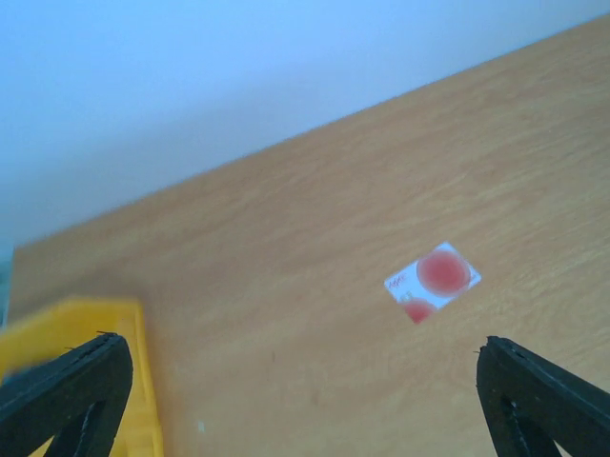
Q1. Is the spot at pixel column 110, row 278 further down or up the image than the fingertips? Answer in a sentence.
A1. The spot at pixel column 110, row 278 is further up in the image.

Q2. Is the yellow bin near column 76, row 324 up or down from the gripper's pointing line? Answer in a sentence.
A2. In gripper coordinates, the vertical direction toward the yellow bin near column 76, row 324 is down.

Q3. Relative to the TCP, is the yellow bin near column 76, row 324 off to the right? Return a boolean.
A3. false

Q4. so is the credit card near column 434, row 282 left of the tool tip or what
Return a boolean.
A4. false

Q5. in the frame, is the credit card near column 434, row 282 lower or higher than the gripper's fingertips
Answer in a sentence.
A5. In the frame, the credit card near column 434, row 282 appears higher than the gripper's fingertips.

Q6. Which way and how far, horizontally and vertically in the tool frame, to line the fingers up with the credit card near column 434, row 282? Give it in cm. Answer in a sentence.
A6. The sideways and vertical offset from the gripper's axis to the credit card near column 434, row 282 is 13.1 cm to the right and 14.7 cm down.

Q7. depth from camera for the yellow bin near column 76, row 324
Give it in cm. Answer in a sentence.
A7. The distance from the camera to the yellow bin near column 76, row 324 is 36.8 cm.

